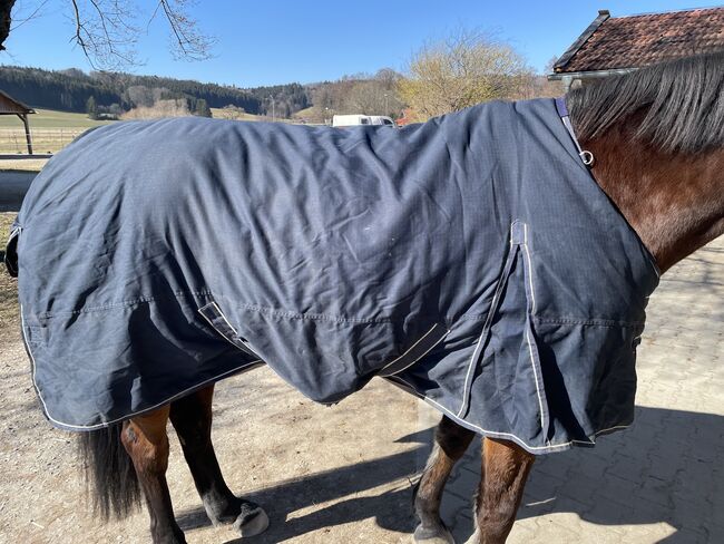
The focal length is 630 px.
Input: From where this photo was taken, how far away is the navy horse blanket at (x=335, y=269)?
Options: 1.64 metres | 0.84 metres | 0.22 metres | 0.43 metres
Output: 1.64 metres
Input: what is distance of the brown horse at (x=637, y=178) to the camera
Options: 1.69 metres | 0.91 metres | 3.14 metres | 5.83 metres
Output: 1.69 metres
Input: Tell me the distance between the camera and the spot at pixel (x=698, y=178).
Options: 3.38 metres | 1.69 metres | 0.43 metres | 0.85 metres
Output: 1.69 metres
